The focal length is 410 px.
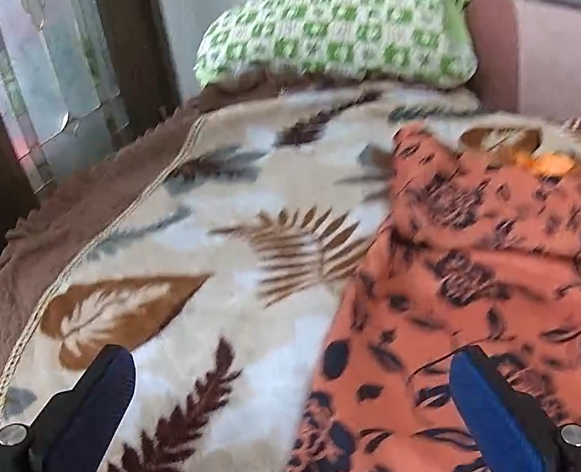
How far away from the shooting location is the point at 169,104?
1.162 metres

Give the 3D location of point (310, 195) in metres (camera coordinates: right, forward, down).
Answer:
(0.022, 0.458, -0.045)

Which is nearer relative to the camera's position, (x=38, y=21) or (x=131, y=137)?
(x=38, y=21)

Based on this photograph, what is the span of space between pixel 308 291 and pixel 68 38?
0.890m

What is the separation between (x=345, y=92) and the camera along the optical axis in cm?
62.5

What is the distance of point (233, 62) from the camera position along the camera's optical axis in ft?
2.283

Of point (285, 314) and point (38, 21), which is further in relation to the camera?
point (38, 21)

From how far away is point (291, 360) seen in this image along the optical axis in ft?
0.902

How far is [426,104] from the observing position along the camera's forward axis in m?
0.618

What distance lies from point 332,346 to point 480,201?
236 millimetres

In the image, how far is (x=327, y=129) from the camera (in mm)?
588

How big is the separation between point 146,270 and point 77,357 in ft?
0.359

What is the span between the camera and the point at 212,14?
3.575 ft

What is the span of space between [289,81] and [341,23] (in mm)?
143

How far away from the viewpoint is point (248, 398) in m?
0.265

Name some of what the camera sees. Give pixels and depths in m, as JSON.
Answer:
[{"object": "green checked pillow", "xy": [344, 25], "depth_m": 0.631}]

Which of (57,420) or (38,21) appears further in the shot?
(38,21)

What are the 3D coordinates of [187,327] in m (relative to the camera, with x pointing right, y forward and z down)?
(-0.083, 0.319, 0.074)
